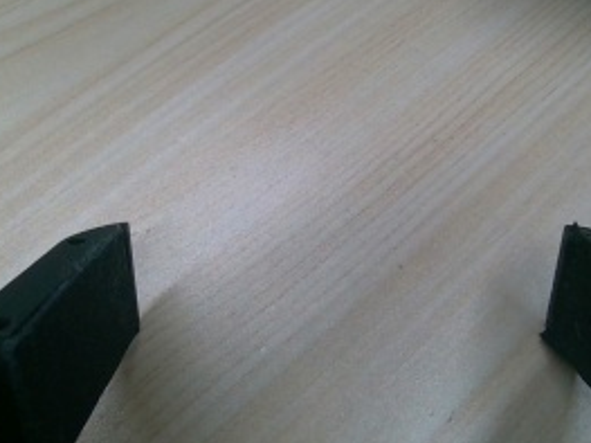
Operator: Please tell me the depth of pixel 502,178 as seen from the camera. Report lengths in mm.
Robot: 119
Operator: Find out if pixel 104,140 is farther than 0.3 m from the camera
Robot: no
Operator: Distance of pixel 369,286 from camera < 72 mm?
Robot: no
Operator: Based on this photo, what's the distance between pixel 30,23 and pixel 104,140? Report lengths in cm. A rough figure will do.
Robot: 5
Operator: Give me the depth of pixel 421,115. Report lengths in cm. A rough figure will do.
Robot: 13
